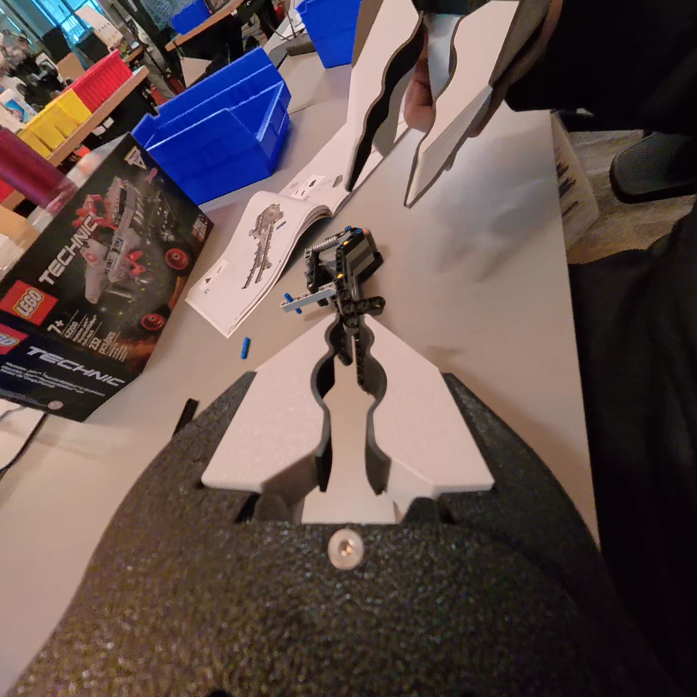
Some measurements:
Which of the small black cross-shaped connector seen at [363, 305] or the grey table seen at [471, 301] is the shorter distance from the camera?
the small black cross-shaped connector
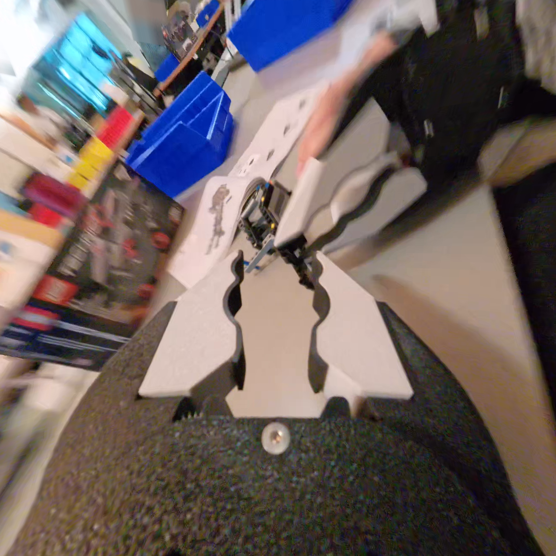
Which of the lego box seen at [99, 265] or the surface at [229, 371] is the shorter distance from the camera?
the surface at [229, 371]
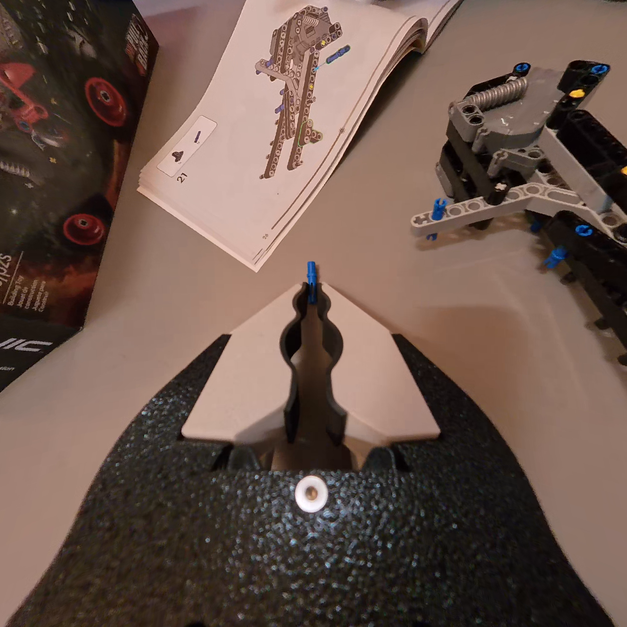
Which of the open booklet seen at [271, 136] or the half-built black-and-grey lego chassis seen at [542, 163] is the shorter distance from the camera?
the half-built black-and-grey lego chassis
